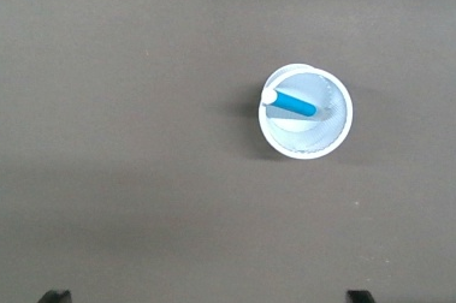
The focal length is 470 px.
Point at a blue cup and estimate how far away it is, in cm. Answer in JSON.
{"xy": [306, 142], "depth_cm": 50.1}
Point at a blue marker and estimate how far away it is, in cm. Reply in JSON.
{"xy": [296, 104], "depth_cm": 47.0}
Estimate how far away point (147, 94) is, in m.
0.552
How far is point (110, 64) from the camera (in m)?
0.548
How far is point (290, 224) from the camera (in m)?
0.574
